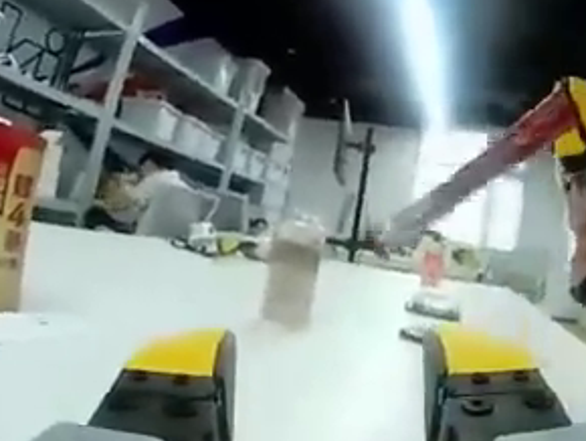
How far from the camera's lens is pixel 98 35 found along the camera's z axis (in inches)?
91.93

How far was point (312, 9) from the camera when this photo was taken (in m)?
3.02

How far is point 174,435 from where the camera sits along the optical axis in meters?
0.07

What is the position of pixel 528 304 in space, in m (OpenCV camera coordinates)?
(0.687, 0.280, 1.126)

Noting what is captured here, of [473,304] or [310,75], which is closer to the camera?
[473,304]

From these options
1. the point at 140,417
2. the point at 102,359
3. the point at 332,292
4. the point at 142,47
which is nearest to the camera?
the point at 140,417

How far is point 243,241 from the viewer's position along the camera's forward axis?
1288mm

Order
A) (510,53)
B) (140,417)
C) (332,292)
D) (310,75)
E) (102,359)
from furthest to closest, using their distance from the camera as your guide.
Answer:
(310,75) → (510,53) → (332,292) → (102,359) → (140,417)

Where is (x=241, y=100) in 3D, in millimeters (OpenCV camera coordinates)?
(-462, -1029, 3592)

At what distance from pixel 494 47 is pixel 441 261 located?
8.018ft

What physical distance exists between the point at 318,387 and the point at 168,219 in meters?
1.88

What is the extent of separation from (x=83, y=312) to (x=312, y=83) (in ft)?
14.75

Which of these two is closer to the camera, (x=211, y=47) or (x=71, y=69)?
(x=71, y=69)

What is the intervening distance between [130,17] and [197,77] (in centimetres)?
81.2

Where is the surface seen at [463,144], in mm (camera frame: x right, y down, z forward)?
(1941, -826, 4532)

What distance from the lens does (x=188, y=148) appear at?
10.169ft

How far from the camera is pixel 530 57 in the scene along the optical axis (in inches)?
115.70

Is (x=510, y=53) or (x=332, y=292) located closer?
(x=332, y=292)

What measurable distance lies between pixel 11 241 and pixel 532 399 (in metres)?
0.41

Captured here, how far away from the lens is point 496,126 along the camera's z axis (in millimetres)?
4446

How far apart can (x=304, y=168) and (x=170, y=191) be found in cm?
292.4

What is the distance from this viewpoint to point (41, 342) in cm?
30.9

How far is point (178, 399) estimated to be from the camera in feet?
0.28
